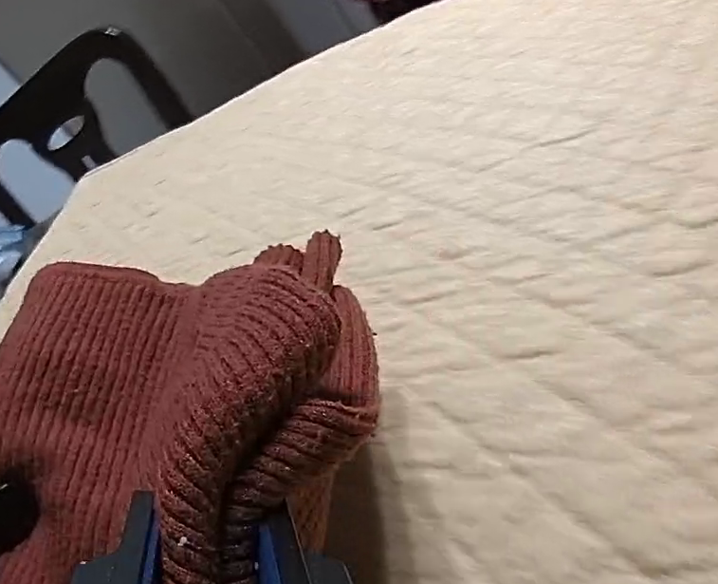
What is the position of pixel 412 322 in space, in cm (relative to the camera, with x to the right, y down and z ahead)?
(2.2, 1.2, 23.7)

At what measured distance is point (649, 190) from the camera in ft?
0.724

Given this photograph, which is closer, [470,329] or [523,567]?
[523,567]

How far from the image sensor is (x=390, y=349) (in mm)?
232

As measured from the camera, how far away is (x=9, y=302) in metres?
0.560

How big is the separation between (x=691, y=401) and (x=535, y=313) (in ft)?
0.229

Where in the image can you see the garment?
[112, 392]

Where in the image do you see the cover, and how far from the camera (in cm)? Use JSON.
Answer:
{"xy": [634, 297], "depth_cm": 19.0}

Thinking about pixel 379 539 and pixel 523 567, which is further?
pixel 379 539

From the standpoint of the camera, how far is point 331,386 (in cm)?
12.9

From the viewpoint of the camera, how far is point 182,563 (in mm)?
97

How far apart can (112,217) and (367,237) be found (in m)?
0.373

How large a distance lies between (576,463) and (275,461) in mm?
95

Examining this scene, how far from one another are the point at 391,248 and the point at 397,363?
74 mm

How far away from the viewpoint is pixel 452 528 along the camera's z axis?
6.43 inches

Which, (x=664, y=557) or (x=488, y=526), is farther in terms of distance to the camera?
(x=488, y=526)

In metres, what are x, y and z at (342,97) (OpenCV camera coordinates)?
(-0.007, -0.157, 0.457)

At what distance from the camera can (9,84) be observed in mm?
1141

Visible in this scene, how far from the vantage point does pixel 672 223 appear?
0.203 m
